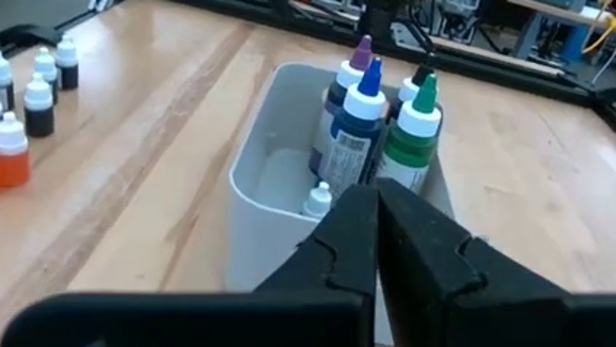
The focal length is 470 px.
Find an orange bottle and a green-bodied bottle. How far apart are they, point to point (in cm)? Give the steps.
Orange bottle: pixel (10, 142), depth ≈ 29.1 cm
Green-bodied bottle: pixel (408, 150), depth ≈ 31.9 cm
Offset across the image ≈ 25.2 cm
Depth offset = 31.9 - 29.1 = 2.8 cm
Distance = √(offset across the image² + depth offset²) = √(25.2² + 2.8²) = 25.4 cm
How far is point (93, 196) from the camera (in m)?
0.314
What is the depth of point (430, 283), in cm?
6.6
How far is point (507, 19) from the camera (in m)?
2.658
